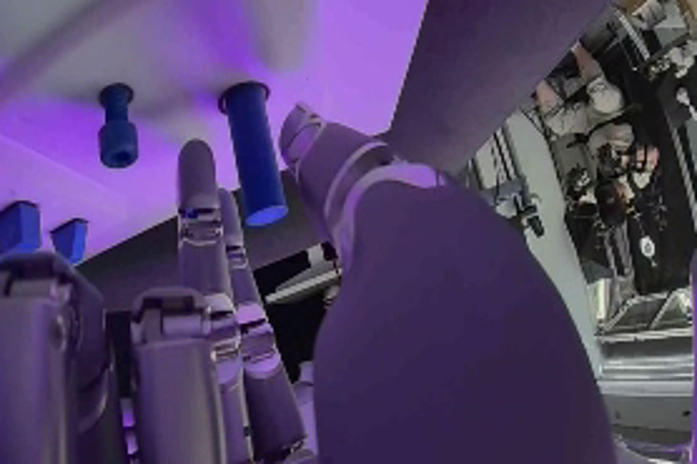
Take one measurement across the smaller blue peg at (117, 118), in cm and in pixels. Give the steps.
True size ≈ 2.3 cm
Edge pixels: (117, 84), (117, 169)
Size in pixels = 169 - 84 = 85 px
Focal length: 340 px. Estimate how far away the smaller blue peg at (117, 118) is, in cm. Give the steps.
Distance from the camera = focal length * true size / size in pixels = 340 * 2.3 / 85 = 9.2 cm
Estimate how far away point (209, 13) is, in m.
0.084
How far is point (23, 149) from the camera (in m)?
0.092
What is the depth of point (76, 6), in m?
0.064
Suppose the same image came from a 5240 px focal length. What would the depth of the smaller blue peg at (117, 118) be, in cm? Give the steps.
Distance from the camera = focal length * true size / size in pixels = 5240 * 2.3 / 85 = 141.8 cm
